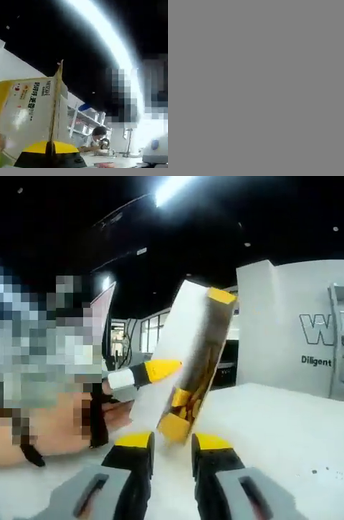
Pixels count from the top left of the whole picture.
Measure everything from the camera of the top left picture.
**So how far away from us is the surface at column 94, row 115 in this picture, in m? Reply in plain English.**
The depth of the surface at column 94, row 115 is 3.597m.

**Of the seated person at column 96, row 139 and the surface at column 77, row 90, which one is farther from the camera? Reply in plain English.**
Looking at the surface at column 77, row 90 and the seated person at column 96, row 139, the one further back is the surface at column 77, row 90.

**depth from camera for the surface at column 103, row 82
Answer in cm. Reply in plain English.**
The camera sees the surface at column 103, row 82 at a depth of 305.4cm.

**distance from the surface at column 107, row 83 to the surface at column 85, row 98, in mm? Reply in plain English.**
A string stretched from the surface at column 107, row 83 to the surface at column 85, row 98 would measure 1205mm.

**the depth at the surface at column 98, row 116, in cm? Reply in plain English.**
The range from the camera to the surface at column 98, row 116 is 372.4cm.

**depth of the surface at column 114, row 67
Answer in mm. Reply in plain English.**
The surface at column 114, row 67 has a depth from the camera of 2521mm.

